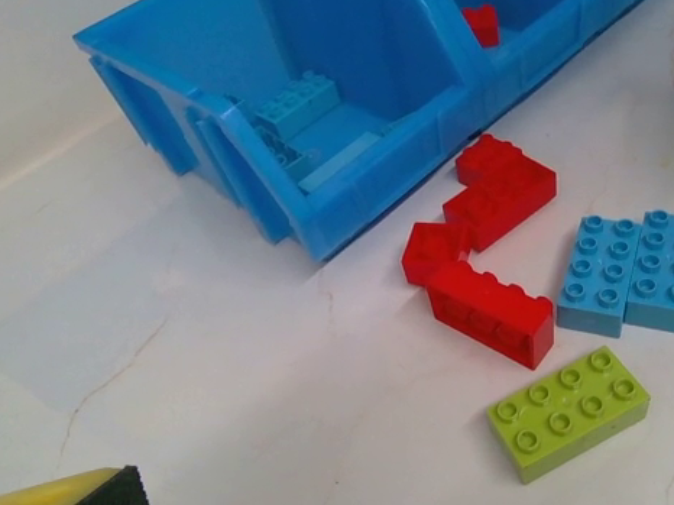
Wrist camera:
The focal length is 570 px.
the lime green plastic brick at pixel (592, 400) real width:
1.4 inches
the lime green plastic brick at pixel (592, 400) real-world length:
2.5 inches
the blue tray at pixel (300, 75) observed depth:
19.5 inches
